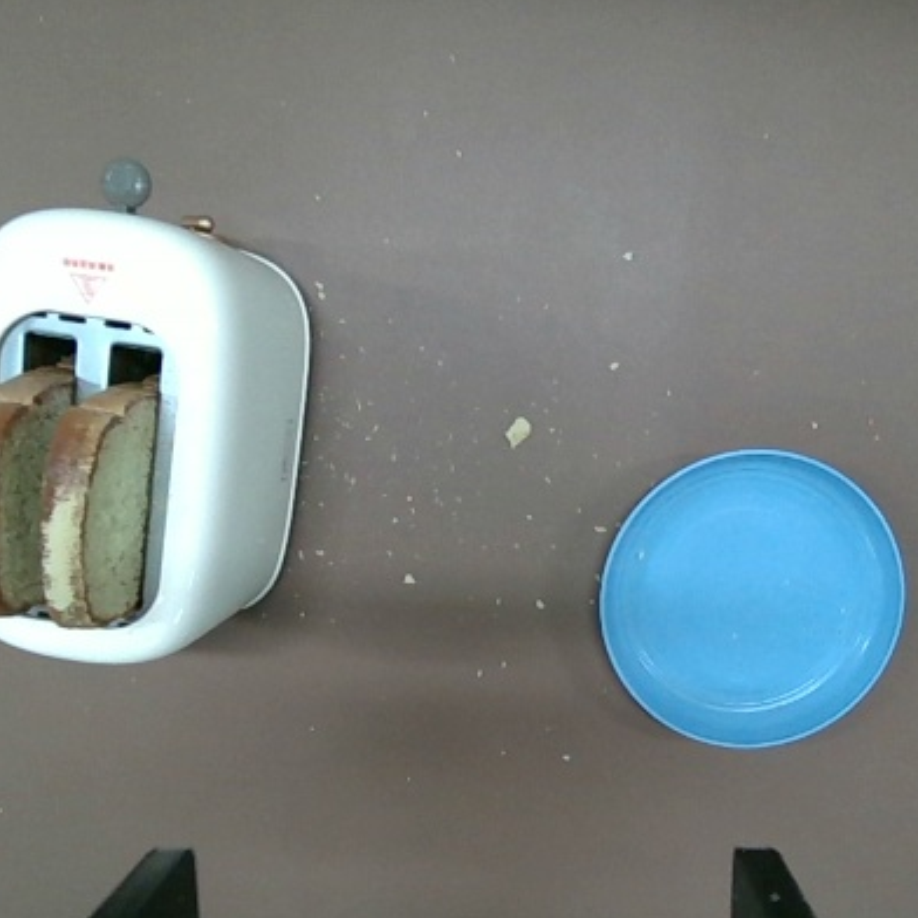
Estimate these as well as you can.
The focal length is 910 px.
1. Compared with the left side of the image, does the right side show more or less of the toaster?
less
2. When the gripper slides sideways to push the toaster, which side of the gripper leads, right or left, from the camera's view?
left
